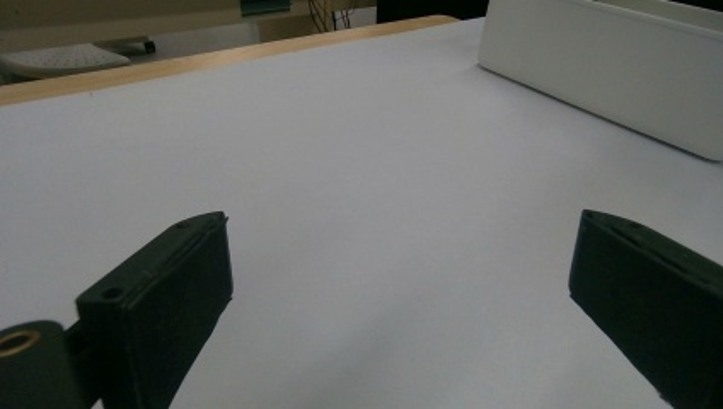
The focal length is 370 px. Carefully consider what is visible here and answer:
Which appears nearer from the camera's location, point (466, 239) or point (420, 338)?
point (420, 338)

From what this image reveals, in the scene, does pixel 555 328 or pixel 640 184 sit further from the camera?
pixel 640 184

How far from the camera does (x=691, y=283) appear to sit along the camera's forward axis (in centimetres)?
6.4

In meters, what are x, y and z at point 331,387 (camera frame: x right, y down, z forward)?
(-0.012, 0.075, 0.151)

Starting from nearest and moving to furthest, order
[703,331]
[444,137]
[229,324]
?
1. [703,331]
2. [229,324]
3. [444,137]

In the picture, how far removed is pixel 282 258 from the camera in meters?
0.200

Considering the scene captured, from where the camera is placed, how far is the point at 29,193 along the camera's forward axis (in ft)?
0.721

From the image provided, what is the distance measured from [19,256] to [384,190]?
0.666ft

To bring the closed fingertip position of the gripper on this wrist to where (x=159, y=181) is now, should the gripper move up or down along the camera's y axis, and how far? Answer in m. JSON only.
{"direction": "up", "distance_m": 0.022}

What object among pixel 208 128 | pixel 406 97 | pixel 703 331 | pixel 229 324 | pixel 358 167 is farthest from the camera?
pixel 406 97

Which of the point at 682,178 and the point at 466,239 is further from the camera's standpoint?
the point at 682,178

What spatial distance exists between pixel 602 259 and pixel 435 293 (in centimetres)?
11.5

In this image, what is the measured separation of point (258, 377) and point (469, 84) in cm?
35.9

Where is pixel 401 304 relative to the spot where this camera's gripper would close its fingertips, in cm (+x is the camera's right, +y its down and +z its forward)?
(1.0, 4.2, 7.1)

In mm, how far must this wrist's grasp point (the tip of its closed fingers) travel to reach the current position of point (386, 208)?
124

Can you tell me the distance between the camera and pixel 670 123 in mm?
323

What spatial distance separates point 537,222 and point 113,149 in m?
0.296

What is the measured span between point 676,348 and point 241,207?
0.209m

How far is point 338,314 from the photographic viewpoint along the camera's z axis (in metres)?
0.177

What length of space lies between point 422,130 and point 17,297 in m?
0.279

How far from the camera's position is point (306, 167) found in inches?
10.38

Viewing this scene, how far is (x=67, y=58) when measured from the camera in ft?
4.797

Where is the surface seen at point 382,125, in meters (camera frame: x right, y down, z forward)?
(0.018, -0.068, 0.319)

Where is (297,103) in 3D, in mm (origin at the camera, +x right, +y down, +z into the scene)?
(-59, -92, 336)

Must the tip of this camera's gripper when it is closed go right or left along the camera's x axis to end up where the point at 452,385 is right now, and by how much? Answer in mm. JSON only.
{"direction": "right", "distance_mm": 29}

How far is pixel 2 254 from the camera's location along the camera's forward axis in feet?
0.610

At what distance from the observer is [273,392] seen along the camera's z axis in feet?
0.484
